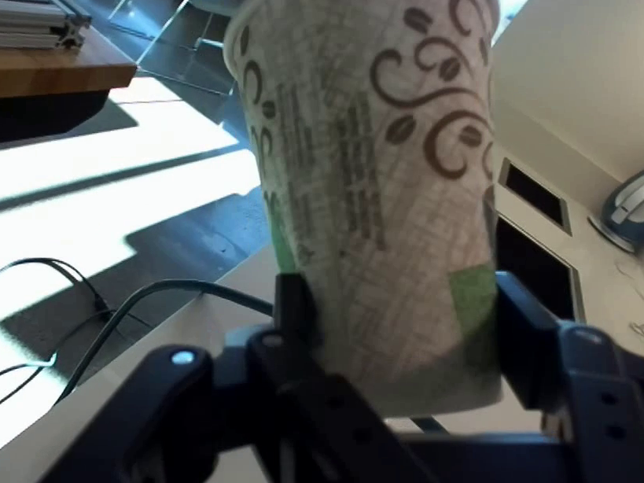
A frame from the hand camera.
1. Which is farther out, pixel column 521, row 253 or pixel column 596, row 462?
pixel column 521, row 253
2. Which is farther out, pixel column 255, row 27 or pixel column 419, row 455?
pixel column 255, row 27
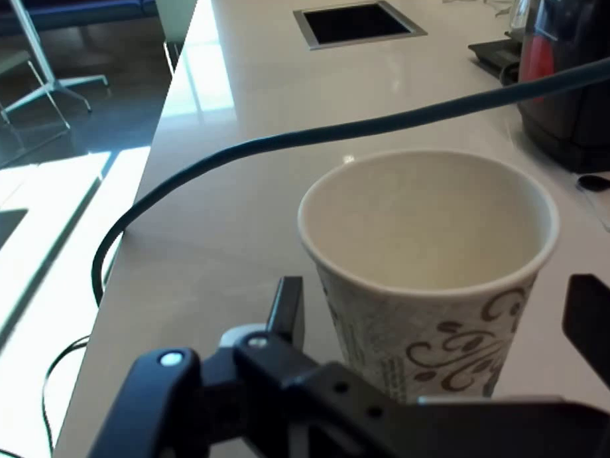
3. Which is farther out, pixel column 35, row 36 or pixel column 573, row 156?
pixel column 35, row 36
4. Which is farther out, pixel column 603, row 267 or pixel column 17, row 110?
pixel column 17, row 110
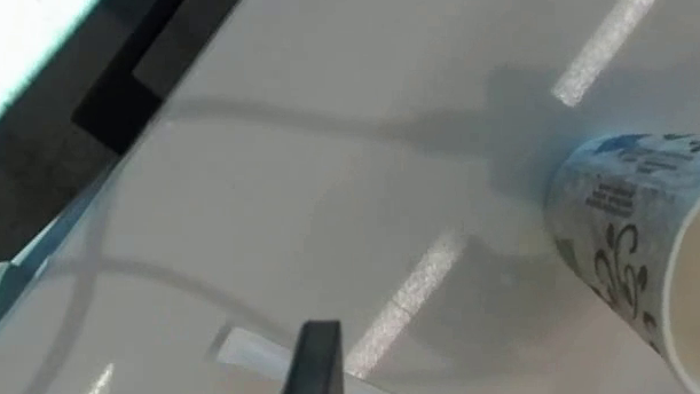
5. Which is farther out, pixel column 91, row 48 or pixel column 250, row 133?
pixel column 91, row 48
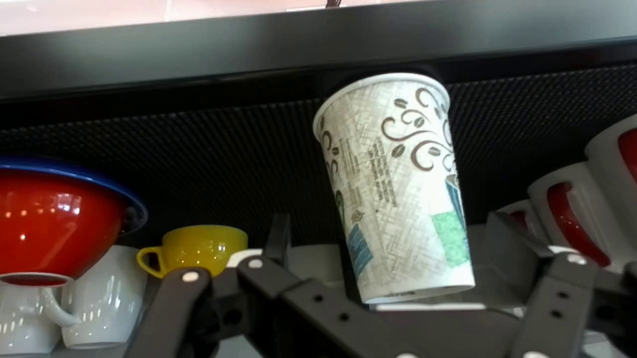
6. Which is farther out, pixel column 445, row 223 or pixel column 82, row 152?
pixel column 82, row 152
